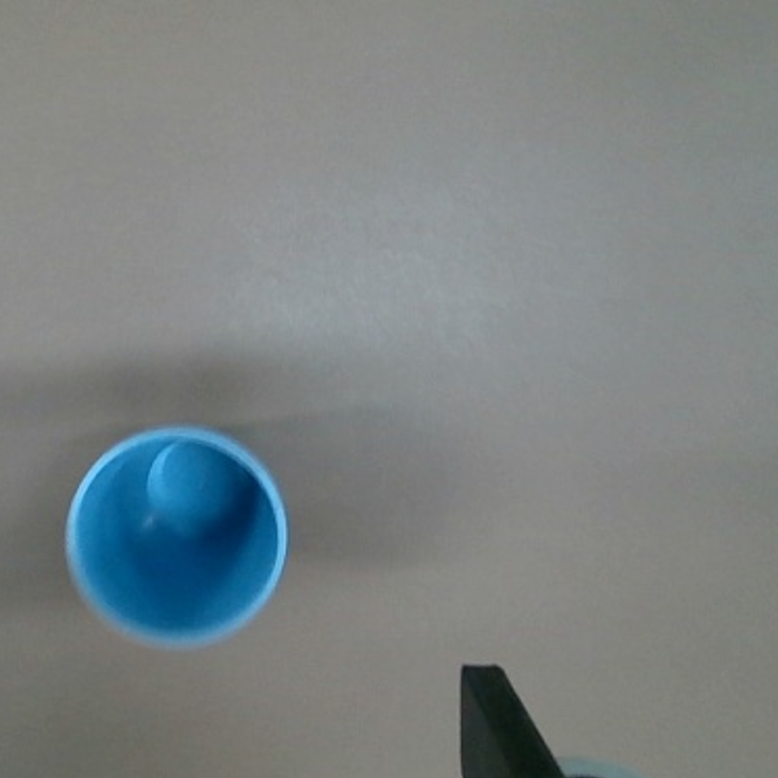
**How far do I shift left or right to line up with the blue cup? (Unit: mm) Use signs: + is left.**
38

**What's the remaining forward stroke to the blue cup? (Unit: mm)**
248

